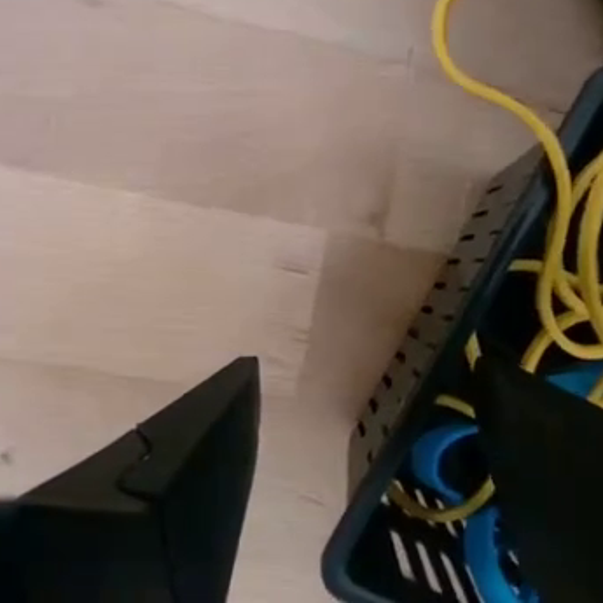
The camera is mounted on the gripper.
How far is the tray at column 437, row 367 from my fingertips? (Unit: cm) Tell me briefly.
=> Measured at the fingertips, my distance to the tray at column 437, row 367 is 1.2cm.
